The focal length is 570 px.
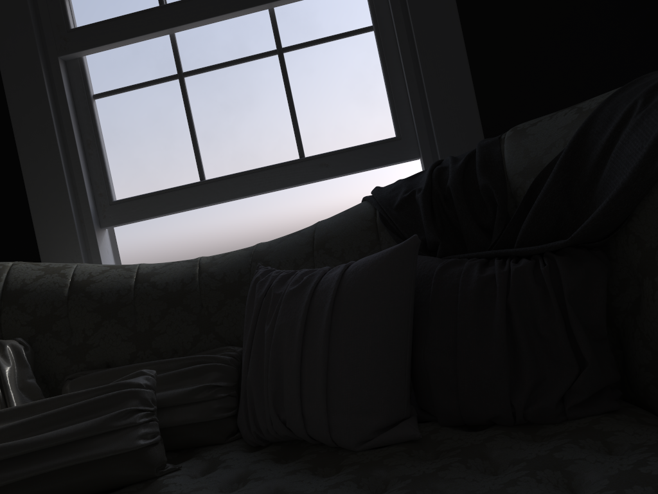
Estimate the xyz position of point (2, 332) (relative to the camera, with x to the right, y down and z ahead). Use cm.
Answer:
(-100, 23, 175)

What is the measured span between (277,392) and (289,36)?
1.57 metres

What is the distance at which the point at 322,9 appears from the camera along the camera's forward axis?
7.59 feet

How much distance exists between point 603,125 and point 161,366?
50.4 inches

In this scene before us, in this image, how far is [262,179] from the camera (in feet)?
7.64

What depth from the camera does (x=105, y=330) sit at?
1725 mm

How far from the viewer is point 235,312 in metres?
1.70

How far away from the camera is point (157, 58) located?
2384 millimetres

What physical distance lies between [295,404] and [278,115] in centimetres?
140

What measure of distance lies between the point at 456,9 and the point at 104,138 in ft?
4.99

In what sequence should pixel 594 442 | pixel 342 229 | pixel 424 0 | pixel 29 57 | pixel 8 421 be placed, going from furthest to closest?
pixel 29 57 > pixel 424 0 > pixel 342 229 > pixel 8 421 > pixel 594 442

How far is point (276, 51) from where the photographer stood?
7.64 feet

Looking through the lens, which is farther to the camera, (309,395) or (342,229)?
(342,229)

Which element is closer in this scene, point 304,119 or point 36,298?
point 36,298

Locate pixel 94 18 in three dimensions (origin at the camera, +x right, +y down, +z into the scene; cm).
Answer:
(-97, -99, 235)

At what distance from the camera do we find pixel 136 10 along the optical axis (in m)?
2.33

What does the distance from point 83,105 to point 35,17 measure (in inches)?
15.7

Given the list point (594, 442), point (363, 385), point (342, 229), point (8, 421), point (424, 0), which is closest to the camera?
point (594, 442)

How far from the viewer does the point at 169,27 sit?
7.53 feet

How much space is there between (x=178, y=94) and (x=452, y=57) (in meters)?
1.12

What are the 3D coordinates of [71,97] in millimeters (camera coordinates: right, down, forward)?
(-1077, -673, 2384)

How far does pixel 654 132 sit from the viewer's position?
1.10 meters

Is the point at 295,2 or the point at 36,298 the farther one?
the point at 295,2
